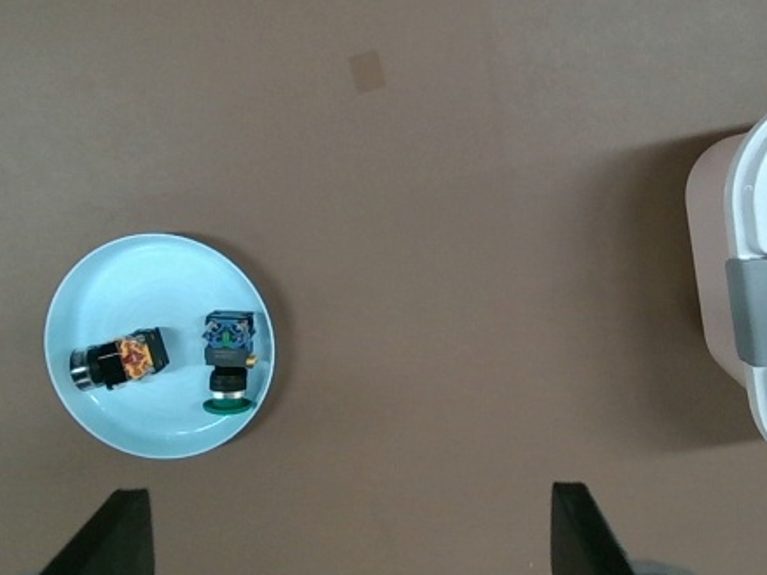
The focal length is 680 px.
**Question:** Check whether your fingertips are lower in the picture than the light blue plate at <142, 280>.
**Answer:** Yes.

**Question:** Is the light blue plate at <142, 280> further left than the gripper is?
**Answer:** yes

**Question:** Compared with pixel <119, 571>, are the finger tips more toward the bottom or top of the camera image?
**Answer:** The finger tips are closer to the top edge than pixel <119, 571>.

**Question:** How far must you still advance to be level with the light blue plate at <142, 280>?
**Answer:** It's 38.6 centimetres.

